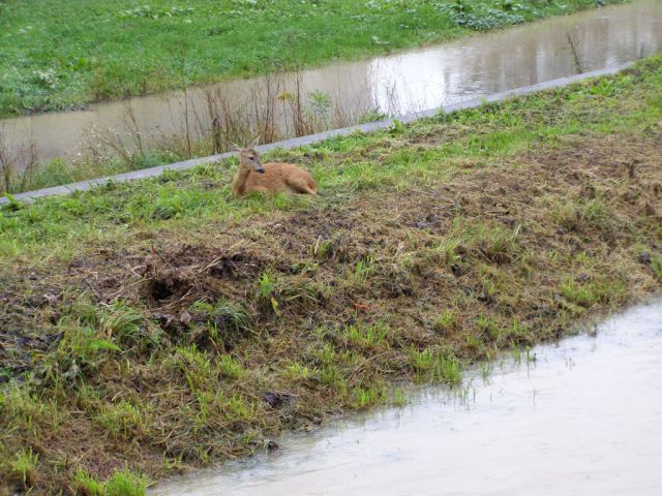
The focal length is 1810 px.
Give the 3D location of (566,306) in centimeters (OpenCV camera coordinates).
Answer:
(182, 45, 1403)

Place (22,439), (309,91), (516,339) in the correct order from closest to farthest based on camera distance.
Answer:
(22,439) → (516,339) → (309,91)

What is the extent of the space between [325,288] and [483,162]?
545 centimetres

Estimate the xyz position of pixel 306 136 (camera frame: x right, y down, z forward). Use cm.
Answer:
(-30, -139, 2266)

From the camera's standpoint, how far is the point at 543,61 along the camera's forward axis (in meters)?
34.5

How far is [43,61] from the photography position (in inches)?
1483

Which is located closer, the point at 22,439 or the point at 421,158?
the point at 22,439

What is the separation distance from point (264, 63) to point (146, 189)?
18.3 metres

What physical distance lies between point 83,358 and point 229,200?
19.9 ft

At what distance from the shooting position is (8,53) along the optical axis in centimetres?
3862

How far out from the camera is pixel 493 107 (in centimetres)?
2397

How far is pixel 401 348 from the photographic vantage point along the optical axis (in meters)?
12.9

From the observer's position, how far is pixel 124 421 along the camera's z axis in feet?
35.9

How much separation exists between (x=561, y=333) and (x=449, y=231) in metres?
2.28

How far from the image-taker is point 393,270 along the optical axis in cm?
1425

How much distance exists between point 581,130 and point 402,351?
8.24 meters

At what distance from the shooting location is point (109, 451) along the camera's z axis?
34.9ft

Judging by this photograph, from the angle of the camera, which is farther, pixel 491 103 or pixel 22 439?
pixel 491 103

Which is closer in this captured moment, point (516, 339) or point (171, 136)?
point (516, 339)

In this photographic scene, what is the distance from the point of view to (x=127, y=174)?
66.3ft

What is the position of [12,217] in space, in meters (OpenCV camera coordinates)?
(-3.04, -0.29, 17.34)

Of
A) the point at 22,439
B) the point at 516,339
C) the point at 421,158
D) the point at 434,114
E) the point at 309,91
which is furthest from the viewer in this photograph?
the point at 309,91

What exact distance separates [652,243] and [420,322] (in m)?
3.29
